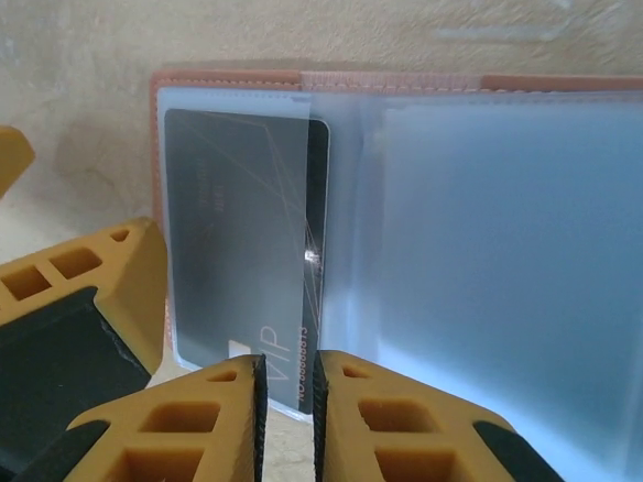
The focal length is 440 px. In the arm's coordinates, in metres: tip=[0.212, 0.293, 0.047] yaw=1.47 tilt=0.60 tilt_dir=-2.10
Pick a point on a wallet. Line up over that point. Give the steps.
Wallet: pixel (475, 255)
Spot straight below the gripper: (354, 314)
Gap right in the picture ~ 0.030 m
Gap up in the picture ~ 0.023 m
Picture right, in the arm's axes = (cos(yaw), sin(yaw)) = (cos(1.47), sin(1.47)) = (0.101, 0.995)
Picture up, in the arm's axes = (-sin(yaw), cos(yaw)) = (-0.995, 0.101)
Move = gap right * picture right + gap up * picture up = 0.030 * (0.101, 0.995) + 0.023 * (-0.995, 0.101) = (-0.020, 0.032) m
Goal = tip + move = (0.212, 0.293) + (-0.020, 0.032) = (0.192, 0.325) m
Distance to move = sqrt((-0.020)**2 + 0.032**2) = 0.038 m
Lined up before the move (within 0.02 m)? 0.038 >= 0.02, so no
